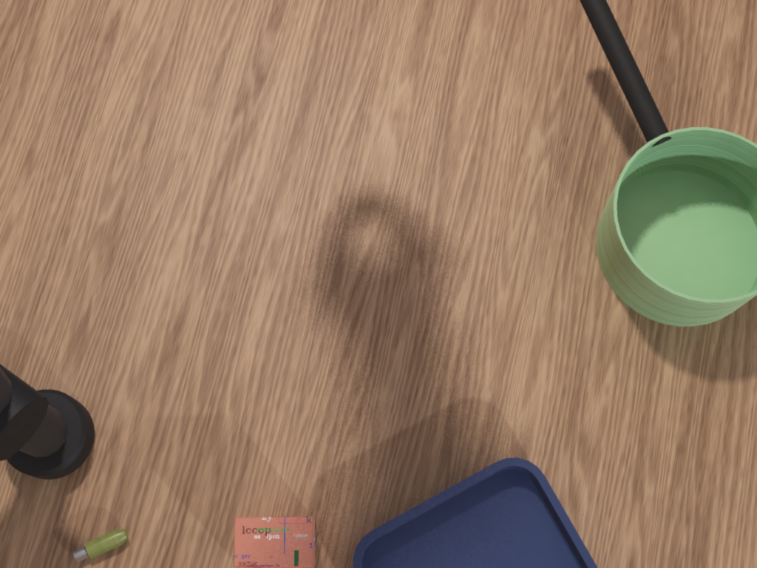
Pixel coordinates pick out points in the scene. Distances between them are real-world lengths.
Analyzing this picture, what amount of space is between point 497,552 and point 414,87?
18.73 inches

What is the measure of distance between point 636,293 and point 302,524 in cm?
37.5

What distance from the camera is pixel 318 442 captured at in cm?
99.5

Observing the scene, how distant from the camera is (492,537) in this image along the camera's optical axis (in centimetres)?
96.7

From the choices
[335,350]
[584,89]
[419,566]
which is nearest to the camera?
[419,566]

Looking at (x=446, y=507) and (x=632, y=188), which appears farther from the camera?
(x=632, y=188)

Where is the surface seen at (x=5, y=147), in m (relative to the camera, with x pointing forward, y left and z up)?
(1.083, 0.383, 0.140)

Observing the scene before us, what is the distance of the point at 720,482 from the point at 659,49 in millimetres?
452

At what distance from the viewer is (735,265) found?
103.9cm

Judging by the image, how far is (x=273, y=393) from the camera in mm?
1009

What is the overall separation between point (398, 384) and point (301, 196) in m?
0.22

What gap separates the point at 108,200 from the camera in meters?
1.07

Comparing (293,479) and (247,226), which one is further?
(247,226)

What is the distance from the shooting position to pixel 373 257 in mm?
1048

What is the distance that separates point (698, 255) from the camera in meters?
1.04

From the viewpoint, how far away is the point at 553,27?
1120 mm

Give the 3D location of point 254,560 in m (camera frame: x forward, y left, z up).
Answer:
(0.916, 0.107, -0.240)
